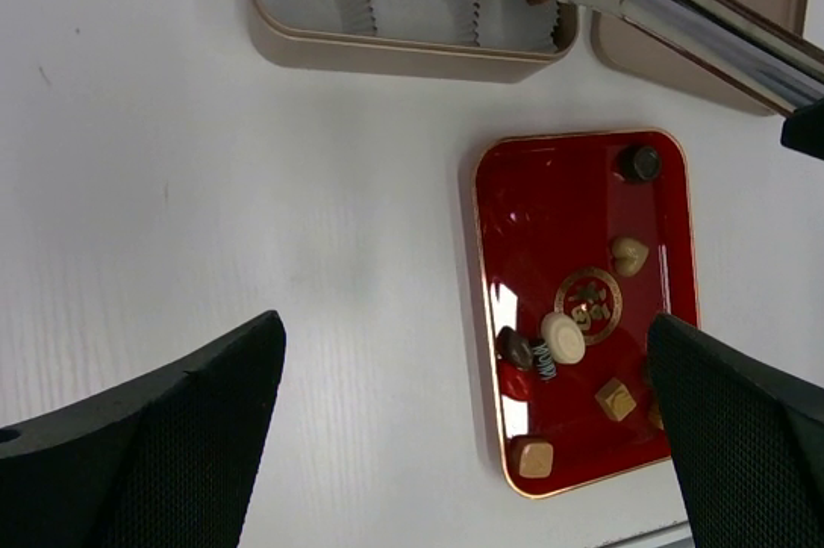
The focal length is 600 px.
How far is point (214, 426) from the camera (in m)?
0.109
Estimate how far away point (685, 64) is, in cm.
44.9
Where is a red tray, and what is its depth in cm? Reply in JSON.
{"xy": [553, 200], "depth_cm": 41.1}
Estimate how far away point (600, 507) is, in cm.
43.6
